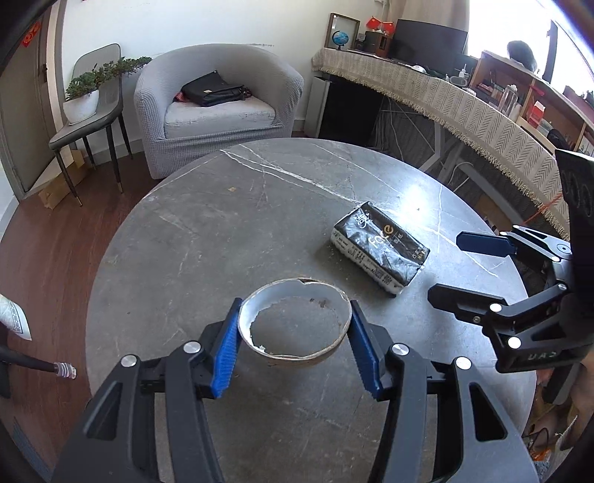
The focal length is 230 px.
If I'm looking through this camera, how far away is the cloth-covered counter at (464, 108)? Round it.
about 21 inches
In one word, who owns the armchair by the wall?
Unknown
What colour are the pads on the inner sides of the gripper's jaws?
Blue
How much distance lies between the pack at (382, 247) and the grey armchair at (219, 104), point to point? Round it.
about 40 inches
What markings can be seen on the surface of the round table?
It has thin, pale, vein-like lines running across it, like marble.
What's the depth of the pack at (382, 247) in this frame? Round it.
about 7 inches
